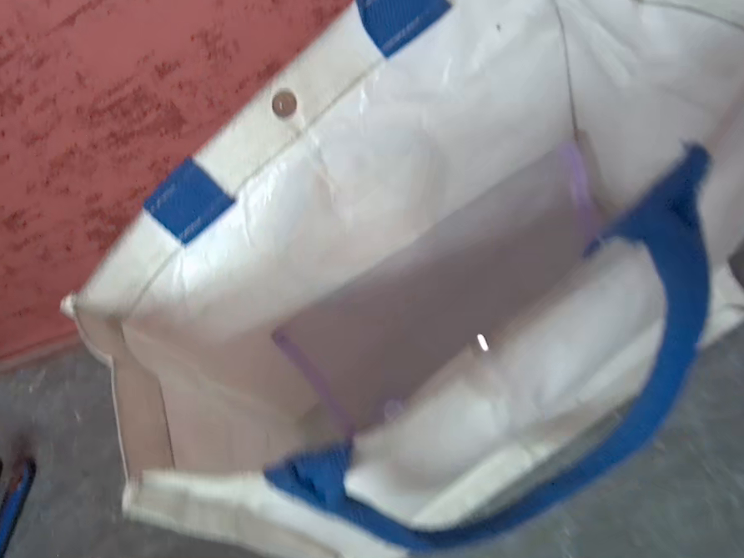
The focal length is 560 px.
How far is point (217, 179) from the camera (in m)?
0.315
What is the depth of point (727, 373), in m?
0.340
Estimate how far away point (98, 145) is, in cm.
46.7
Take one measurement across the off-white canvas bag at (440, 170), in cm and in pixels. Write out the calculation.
Real span ≈ 24.2 cm
Endpoints: (314, 43), (674, 406)
Span in pixels = sqrt((674 - 314)^2 + (406 - 43)^2) = 511 px
